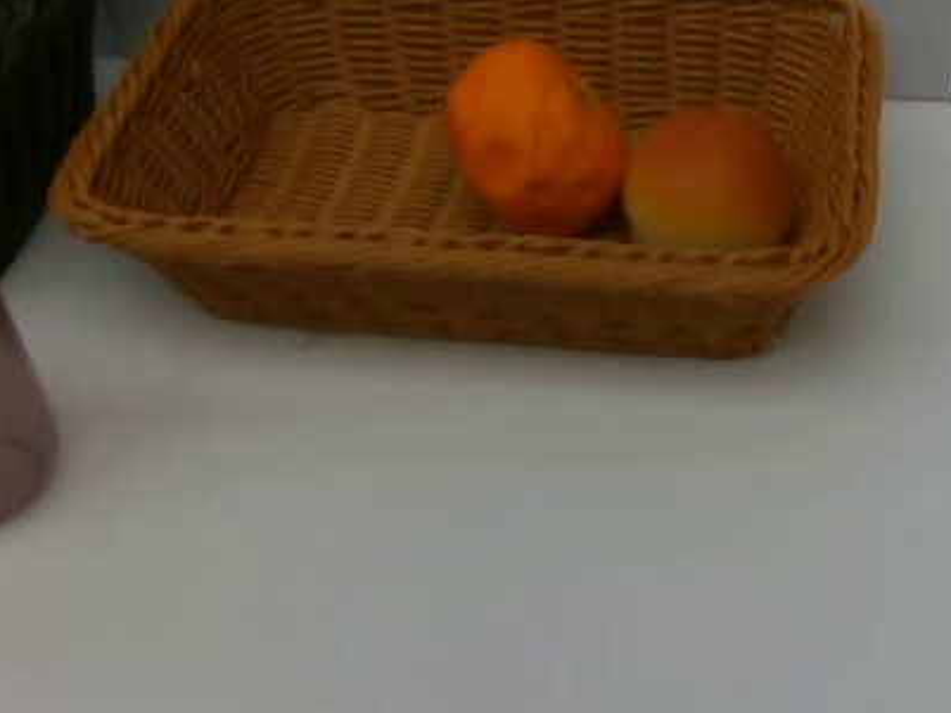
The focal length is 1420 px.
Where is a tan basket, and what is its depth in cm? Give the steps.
Position in the image: (461, 294)
Edges: (77, 136), (878, 178)
Size in pixels = sqrt((878 - 77)^2 + (178 - 136)^2) = 802 px
Actual size ≈ 29.6 cm
Depth = focal length * actual size / size in pixels = 1420 * 29.6 / 802 = 52.4 cm
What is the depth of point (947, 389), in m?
0.532
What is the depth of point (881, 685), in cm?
44.3
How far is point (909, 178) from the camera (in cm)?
62.3
